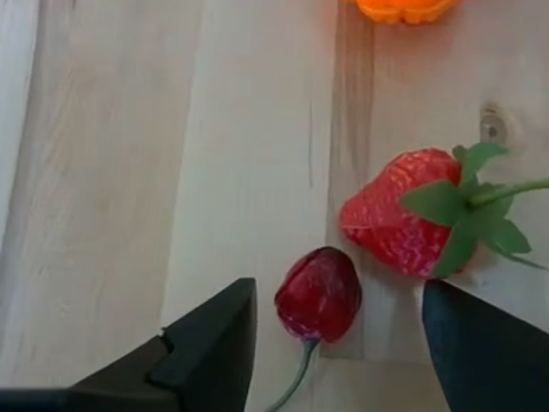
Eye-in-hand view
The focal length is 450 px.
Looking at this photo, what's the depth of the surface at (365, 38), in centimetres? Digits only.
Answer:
14.2
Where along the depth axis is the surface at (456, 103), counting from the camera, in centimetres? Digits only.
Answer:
13.3
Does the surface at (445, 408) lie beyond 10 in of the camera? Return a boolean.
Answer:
False
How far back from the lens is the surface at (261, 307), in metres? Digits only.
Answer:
0.123
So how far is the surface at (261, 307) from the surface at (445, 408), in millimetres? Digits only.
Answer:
55
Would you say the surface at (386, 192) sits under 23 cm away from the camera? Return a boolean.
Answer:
True
